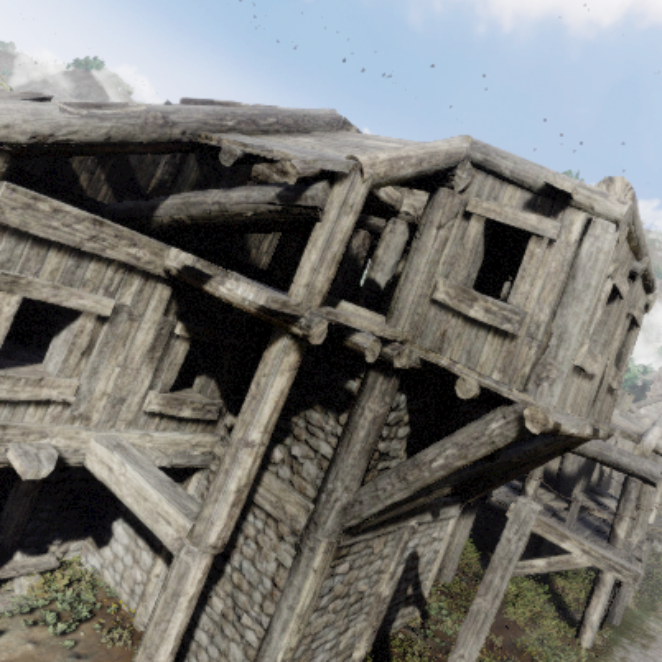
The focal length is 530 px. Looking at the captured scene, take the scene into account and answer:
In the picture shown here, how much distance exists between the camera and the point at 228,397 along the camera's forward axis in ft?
29.3

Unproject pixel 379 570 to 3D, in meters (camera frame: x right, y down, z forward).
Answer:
(0.89, 4.27, 9.36)

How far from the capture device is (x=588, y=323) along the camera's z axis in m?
6.73

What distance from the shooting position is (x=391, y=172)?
6074mm

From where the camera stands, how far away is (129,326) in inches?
282

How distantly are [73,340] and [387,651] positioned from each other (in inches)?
330

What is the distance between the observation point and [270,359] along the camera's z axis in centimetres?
584

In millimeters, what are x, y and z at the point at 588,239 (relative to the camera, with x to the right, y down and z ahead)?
(3165, -1122, 6323)

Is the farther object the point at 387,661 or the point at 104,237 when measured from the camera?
the point at 387,661

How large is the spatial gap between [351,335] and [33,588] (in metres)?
7.61

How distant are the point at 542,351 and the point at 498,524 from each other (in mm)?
12499

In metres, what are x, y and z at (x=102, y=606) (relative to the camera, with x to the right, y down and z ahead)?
(-4.00, 4.87, 9.47)

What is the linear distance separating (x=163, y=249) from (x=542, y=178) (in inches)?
199

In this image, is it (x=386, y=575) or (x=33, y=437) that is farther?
(x=386, y=575)

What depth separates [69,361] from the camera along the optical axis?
6690 millimetres

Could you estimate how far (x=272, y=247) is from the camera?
48.9 ft

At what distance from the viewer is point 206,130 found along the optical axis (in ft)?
22.5

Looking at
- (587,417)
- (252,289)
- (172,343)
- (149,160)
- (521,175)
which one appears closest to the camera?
(252,289)

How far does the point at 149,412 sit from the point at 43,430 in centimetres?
145

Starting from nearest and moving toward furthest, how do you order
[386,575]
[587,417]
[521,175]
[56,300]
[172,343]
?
1. [56,300]
2. [521,175]
3. [172,343]
4. [587,417]
5. [386,575]

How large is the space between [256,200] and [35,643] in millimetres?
7773

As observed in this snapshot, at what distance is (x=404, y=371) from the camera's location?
7678mm

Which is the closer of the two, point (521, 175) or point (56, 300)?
point (56, 300)
